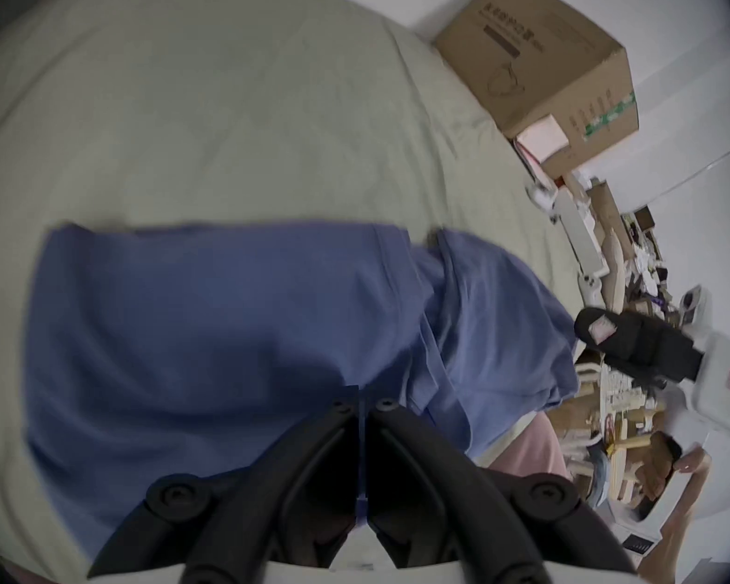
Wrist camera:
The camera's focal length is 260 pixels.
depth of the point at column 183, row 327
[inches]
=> 3.8 in
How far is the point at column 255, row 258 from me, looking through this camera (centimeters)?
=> 12.0 cm
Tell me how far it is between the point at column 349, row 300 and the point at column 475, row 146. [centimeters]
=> 40.6 cm
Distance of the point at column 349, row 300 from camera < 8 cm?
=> Nope
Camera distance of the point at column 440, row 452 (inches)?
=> 2.5 in
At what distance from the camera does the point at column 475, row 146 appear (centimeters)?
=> 38.4 cm
